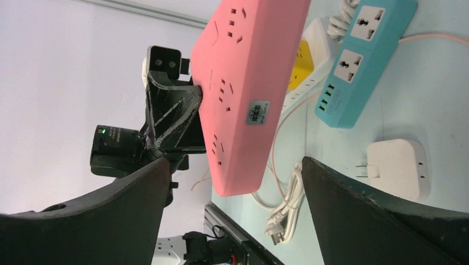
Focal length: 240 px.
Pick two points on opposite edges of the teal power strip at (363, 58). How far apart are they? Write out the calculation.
Real span ≈ 5.6 cm
Endpoints: (341, 47), (384, 69)
Apparent span = √((384 − 341)² + (69 − 47)²) = 48 px
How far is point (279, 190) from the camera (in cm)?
46.3
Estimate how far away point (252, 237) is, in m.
0.574
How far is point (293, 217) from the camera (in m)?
0.406
